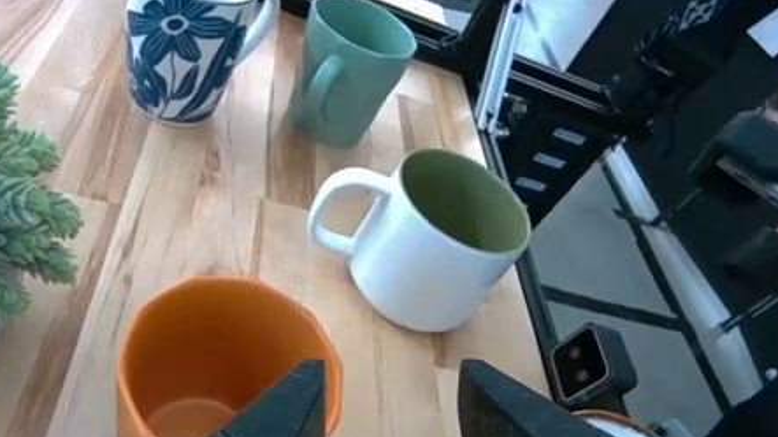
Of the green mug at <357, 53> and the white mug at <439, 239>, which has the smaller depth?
the white mug
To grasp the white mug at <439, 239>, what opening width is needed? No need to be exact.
~12 centimetres
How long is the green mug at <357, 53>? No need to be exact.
~12 centimetres
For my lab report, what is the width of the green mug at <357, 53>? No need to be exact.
~8 centimetres
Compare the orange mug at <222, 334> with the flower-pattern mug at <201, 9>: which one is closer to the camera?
the orange mug
